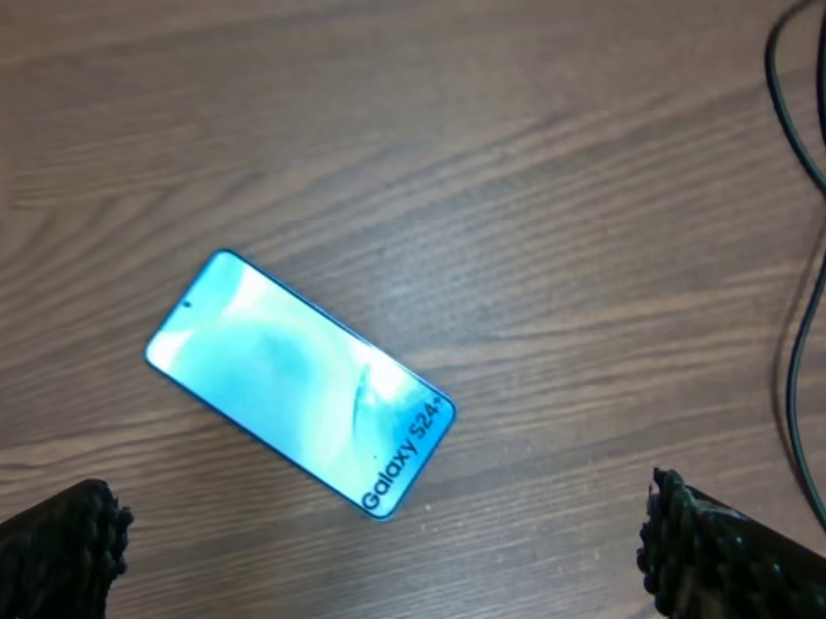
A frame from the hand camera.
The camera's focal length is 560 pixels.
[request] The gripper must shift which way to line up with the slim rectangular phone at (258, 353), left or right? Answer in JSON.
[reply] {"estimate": "left"}
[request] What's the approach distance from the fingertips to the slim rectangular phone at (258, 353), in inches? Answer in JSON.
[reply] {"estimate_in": 7}
